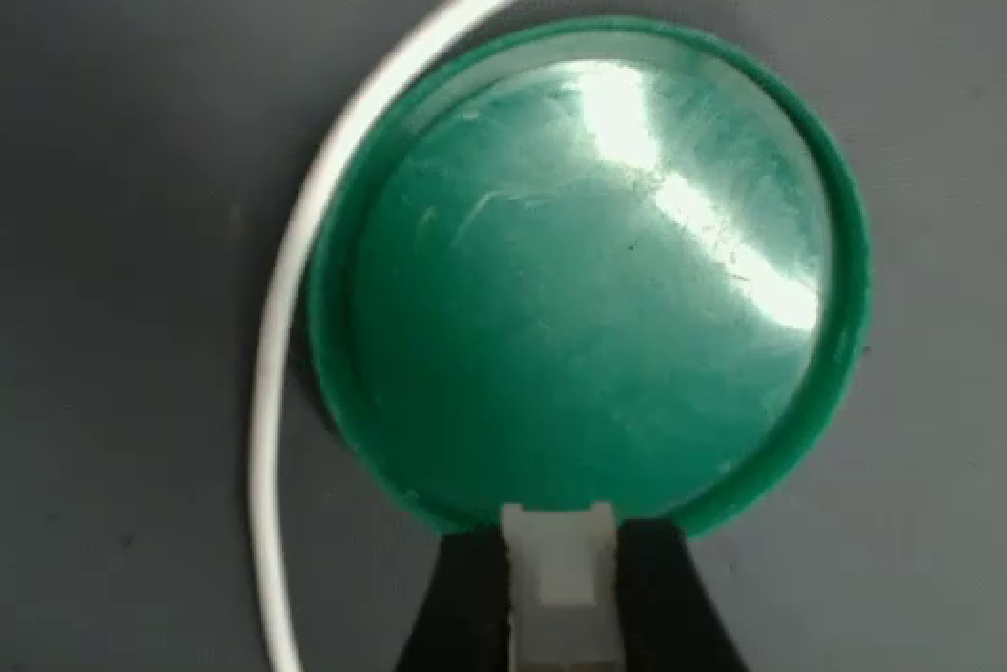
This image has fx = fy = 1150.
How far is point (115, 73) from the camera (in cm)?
17.4
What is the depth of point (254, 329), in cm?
18.8
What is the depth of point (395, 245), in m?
0.184
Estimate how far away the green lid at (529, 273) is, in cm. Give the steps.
Physical size ≈ 9.2 cm
Opposite edges: (308, 268), (872, 281)
Size in pixels = √((872 - 308)² + (281 - 268)²) = 564 px
Depth = focal length × physical size / size in pixels = 1150 × 9.2 / 564 = 18.8 cm
